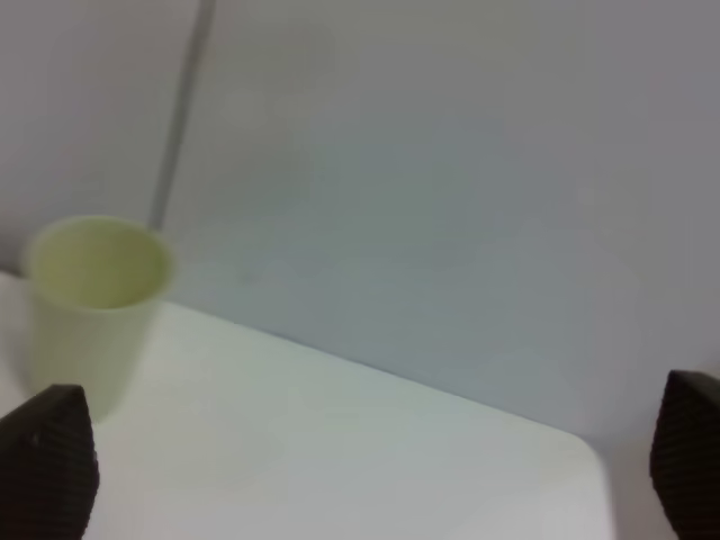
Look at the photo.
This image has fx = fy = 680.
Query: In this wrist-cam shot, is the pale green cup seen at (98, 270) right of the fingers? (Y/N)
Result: N
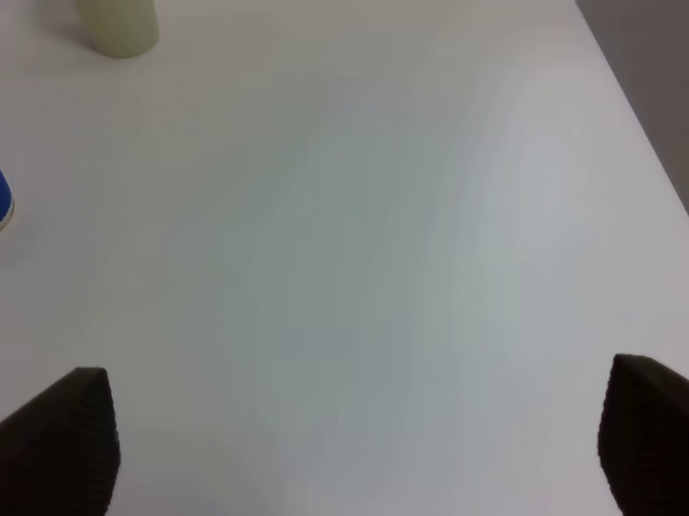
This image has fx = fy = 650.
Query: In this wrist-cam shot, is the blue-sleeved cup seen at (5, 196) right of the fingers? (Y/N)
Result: N
